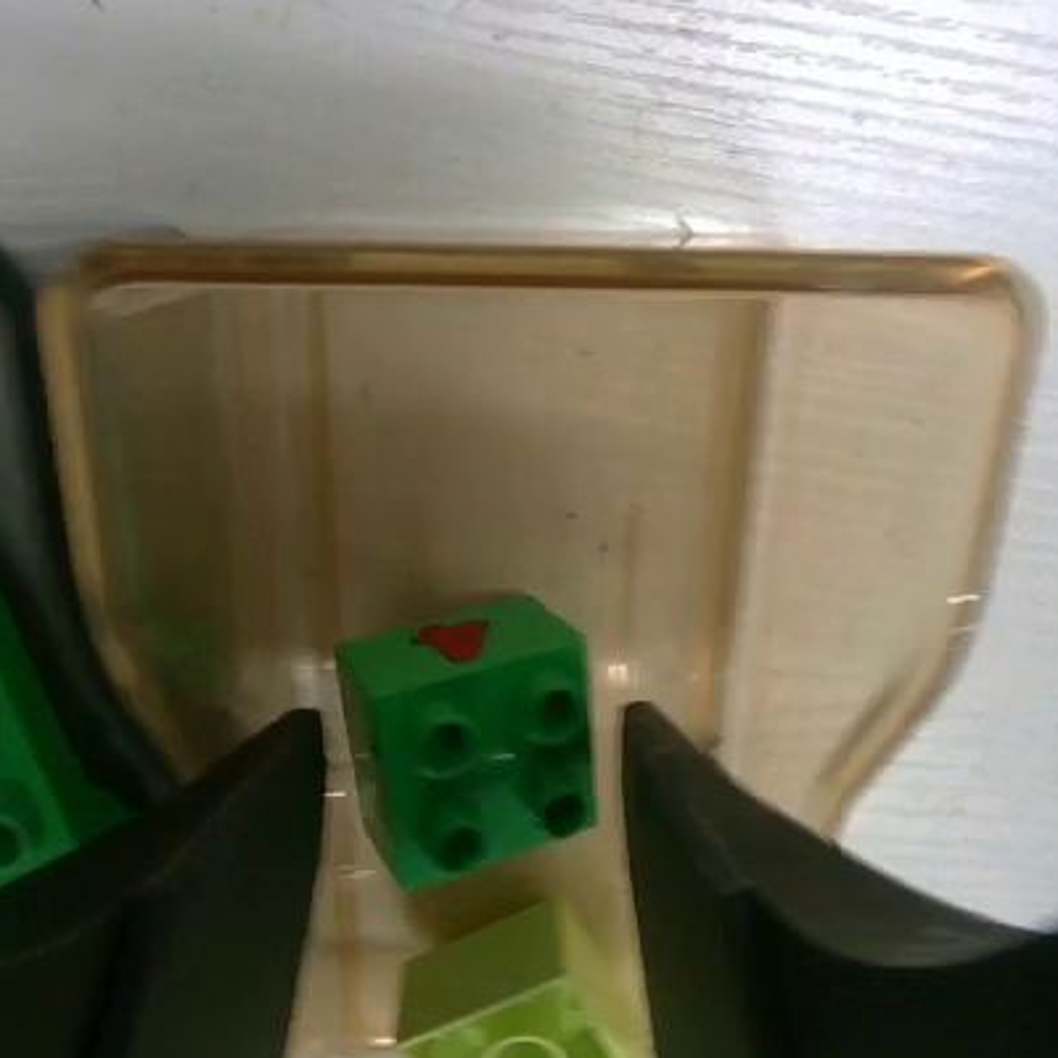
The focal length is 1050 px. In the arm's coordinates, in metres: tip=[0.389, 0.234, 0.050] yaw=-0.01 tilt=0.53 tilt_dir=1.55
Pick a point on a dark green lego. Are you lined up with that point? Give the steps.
Dark green lego: at (469, 702)
Where the gripper would land: (471, 727)
Gap right in the picture ≈ 0.000 m
Gap up in the picture ≈ 0.009 m
Picture right, in the arm's axes = (cos(yaw), sin(yaw)) = (cos(-0.01), sin(-0.01)) = (1.000, -0.010)
Picture up, in the arm's axes = (-sin(yaw), cos(yaw)) = (0.010, 1.000)
Move = gap right × picture right + gap up × picture up = 0.000 × (1.000, -0.010) + 0.009 × (0.010, 1.000) = (0.000, 0.009) m
Goal = tip + move = (0.389, 0.234) + (0.000, 0.009) = (0.389, 0.243) m
Distance to move = √(0.000² + 0.009²) = 0.009 m
Lined up (within 0.02 m)? 0.009 < 0.02, so yes
